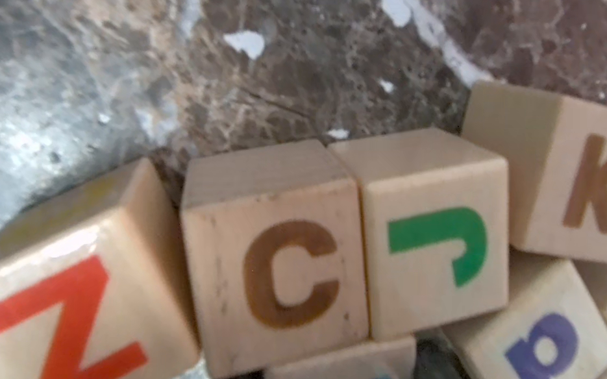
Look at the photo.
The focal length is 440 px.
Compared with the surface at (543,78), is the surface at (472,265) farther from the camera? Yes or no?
no
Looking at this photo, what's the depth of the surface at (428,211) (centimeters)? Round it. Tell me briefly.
It's roughly 8 cm from the lens.
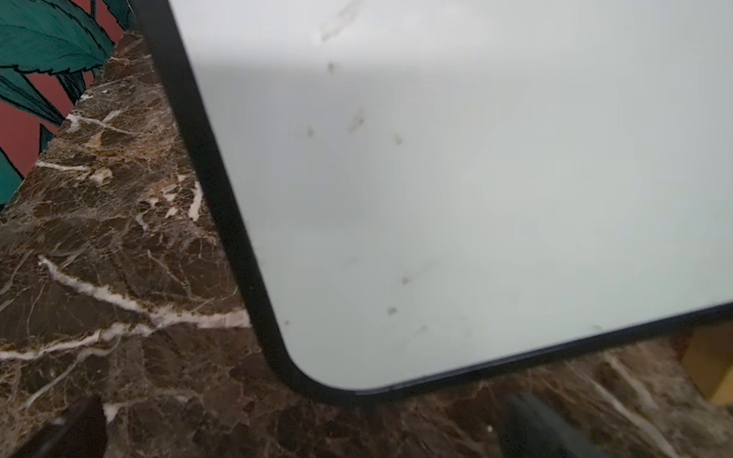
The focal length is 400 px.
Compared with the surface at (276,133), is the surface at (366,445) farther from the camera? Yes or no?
yes
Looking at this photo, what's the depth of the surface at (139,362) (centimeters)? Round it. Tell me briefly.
It's roughly 17 cm from the lens.
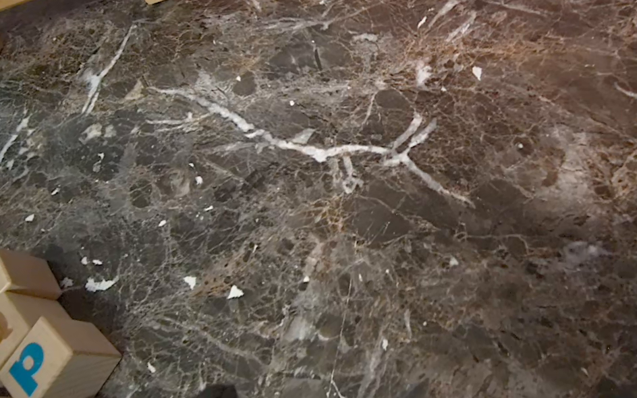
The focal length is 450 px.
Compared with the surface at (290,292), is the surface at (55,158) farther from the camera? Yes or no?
yes
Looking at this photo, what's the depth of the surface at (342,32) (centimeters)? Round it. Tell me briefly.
It's roughly 28 cm from the lens.
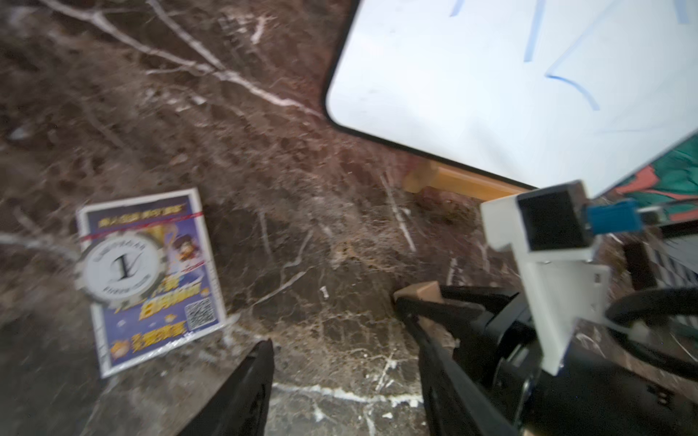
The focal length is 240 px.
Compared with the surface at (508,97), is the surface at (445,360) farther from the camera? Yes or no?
no
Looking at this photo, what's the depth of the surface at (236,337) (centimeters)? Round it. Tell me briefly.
It's roughly 17 cm from the lens.
